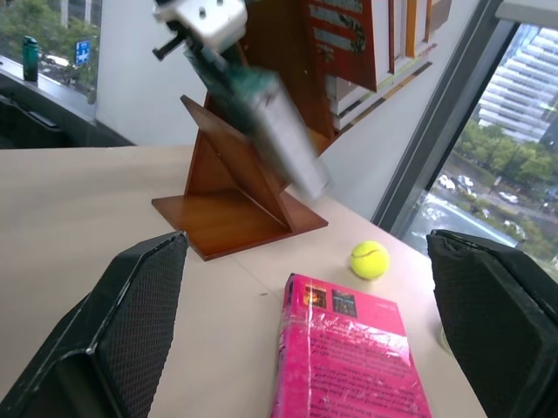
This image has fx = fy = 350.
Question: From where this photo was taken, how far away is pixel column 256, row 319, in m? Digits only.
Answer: 0.404

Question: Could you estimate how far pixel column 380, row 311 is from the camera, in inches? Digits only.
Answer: 17.2

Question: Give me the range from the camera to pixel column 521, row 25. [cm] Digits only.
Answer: 76.7

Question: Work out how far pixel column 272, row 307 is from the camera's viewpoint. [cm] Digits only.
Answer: 42.8

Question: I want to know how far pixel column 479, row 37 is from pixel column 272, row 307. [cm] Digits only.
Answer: 71.9

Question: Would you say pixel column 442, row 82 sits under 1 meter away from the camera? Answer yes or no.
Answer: Yes.

